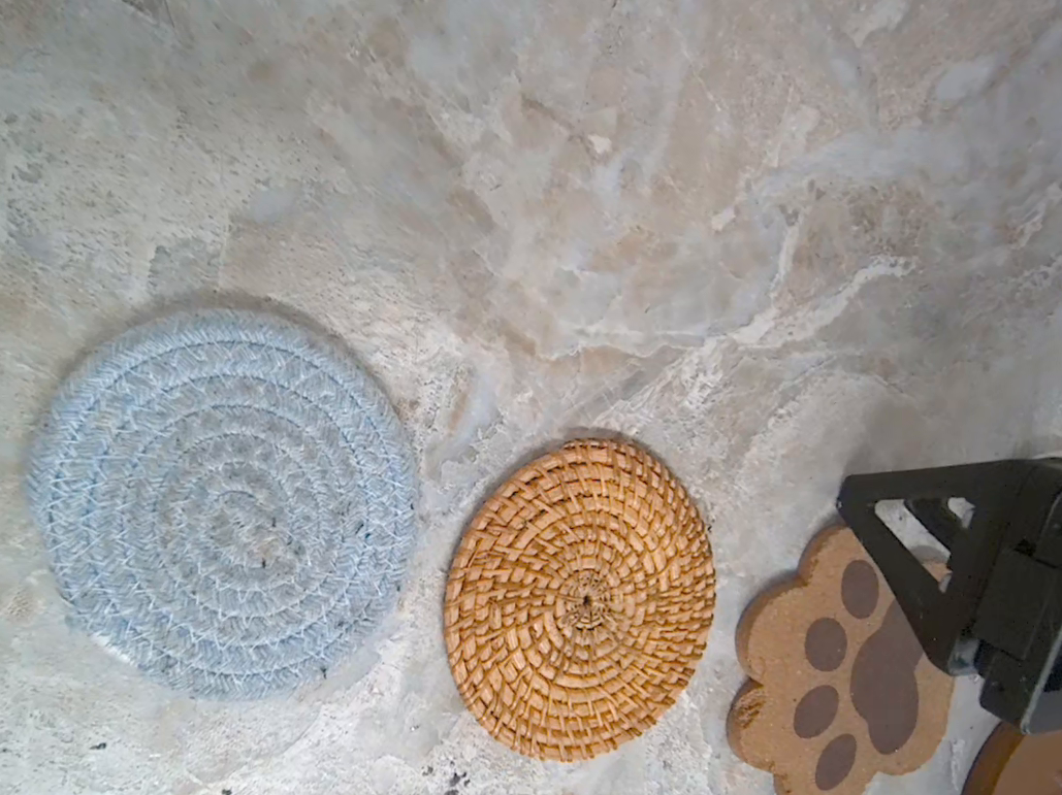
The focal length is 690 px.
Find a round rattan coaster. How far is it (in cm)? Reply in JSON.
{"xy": [583, 582], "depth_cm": 24.0}
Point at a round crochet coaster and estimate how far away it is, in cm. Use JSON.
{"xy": [225, 461], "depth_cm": 19.5}
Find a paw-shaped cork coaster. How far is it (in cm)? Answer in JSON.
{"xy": [844, 702], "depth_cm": 28.7}
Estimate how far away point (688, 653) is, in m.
0.257
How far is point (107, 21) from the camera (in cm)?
17.7
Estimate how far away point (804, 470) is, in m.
0.271
